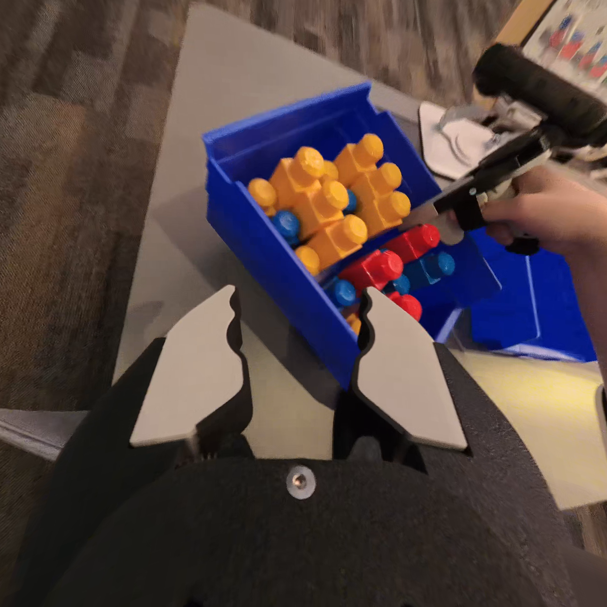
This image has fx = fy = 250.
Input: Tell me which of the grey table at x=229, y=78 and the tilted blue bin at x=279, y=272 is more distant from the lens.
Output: The grey table
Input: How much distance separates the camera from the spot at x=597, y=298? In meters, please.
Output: Roughly 0.234m
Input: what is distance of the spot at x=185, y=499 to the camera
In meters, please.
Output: Roughly 0.047m
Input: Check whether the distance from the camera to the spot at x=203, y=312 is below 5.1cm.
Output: No
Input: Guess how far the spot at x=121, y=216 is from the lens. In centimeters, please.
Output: Roughly 96.2cm
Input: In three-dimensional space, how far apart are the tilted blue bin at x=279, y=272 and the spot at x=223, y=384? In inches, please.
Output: Roughly 5.7in
